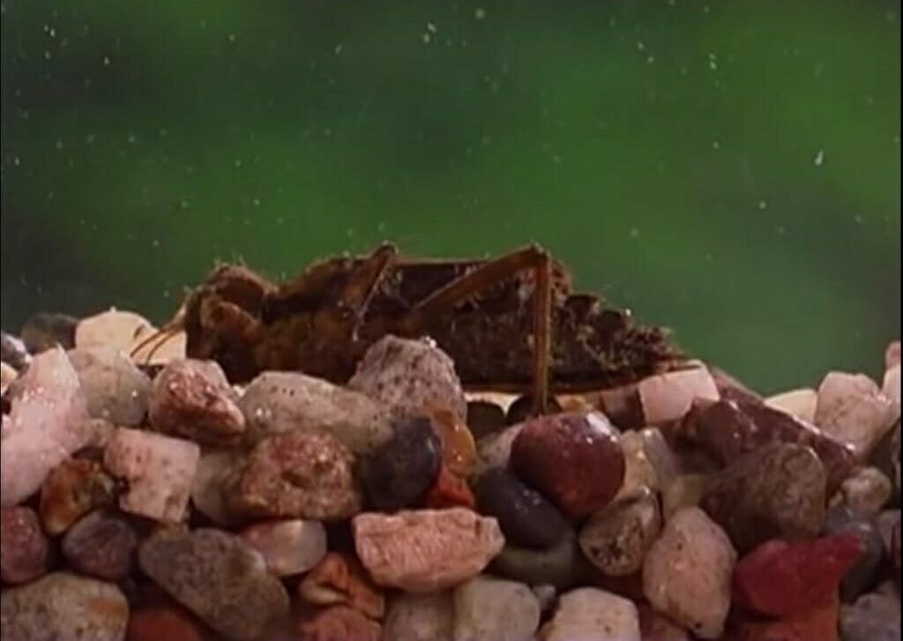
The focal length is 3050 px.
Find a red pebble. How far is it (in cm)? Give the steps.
Pixel: (793, 573)
Opposite edges: (734, 594), (861, 549)
Span in the image = √((861 - 734)² + (594 - 549)²) = 135 px
Physical span ≈ 1.1 cm
Depth = focal length · physical span / span in the image = 3050 · 1.1 / 135 = 24.9 cm
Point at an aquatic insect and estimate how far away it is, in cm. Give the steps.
Pixel: (421, 302)
Opposite edges: (137, 347), (678, 352)
Span in the image = √((678 - 137)² + (352 - 347)²) = 541 px
Physical span ≈ 4.3 cm
Depth = focal length · physical span / span in the image = 3050 · 4.3 / 541 = 24.2 cm
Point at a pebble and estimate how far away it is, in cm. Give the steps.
Pixel: (425, 547)
Opposite edges: (354, 549), (503, 543)
Span in the image = √((503 - 354)² + (549 - 543)²) = 149 px
Physical span ≈ 1.1 cm
Depth = focal length · physical span / span in the image = 3050 · 1.1 / 149 = 22.5 cm
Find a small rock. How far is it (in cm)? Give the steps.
Pixel: (312, 410)
Opposite edges: (242, 395), (390, 426)
Span in the image = √((390 - 242)² + (426 - 395)²) = 151 px
Physical span ≈ 1.1 cm
Depth = focal length · physical span / span in the image = 3050 · 1.1 / 151 = 22.2 cm
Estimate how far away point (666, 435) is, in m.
0.247
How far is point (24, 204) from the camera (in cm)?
24.1
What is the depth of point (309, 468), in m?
0.225
